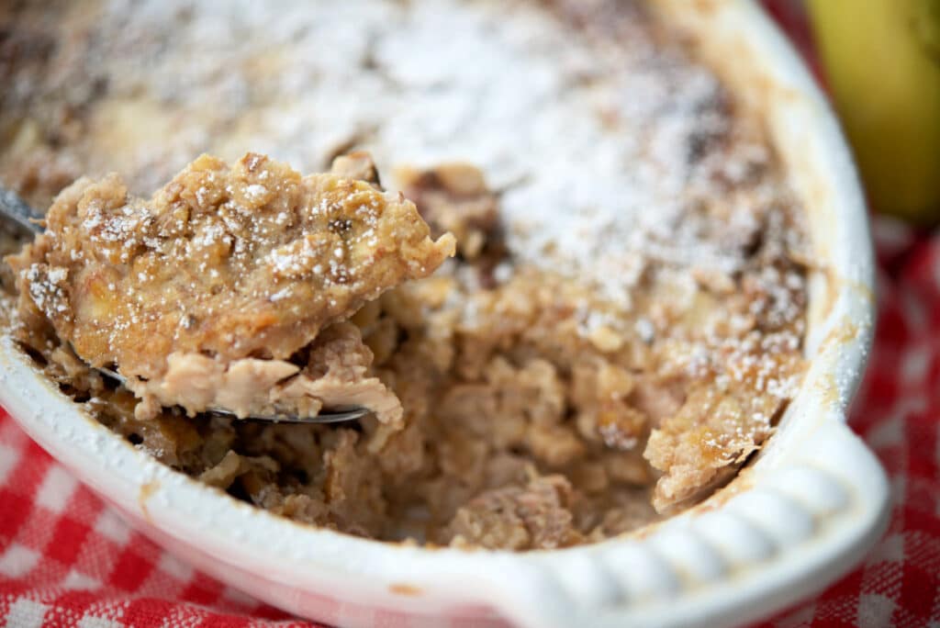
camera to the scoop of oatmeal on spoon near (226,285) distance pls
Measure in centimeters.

It's 29.6 centimeters away.

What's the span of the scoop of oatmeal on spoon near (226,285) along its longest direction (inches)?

Somewhere around 3.5 inches.

